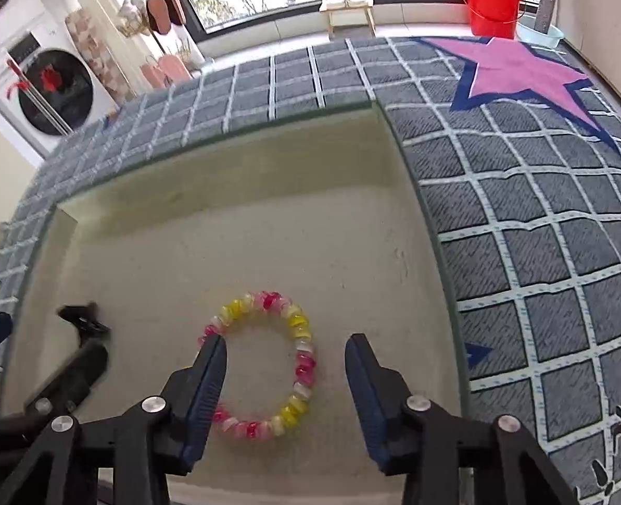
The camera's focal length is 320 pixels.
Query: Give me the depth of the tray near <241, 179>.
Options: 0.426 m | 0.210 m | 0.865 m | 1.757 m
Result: 0.210 m
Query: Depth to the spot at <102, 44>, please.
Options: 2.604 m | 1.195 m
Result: 1.195 m
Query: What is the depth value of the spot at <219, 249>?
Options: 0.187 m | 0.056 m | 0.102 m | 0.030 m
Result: 0.187 m
